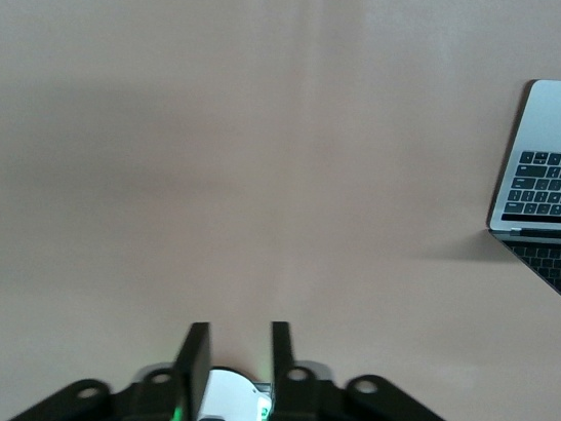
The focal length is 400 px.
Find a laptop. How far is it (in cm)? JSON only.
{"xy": [539, 216], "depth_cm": 56.1}
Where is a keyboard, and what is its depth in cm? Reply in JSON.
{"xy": [551, 185], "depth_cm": 54.2}
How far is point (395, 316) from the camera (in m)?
0.636
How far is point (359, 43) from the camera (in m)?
0.478
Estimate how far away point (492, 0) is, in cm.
45.8
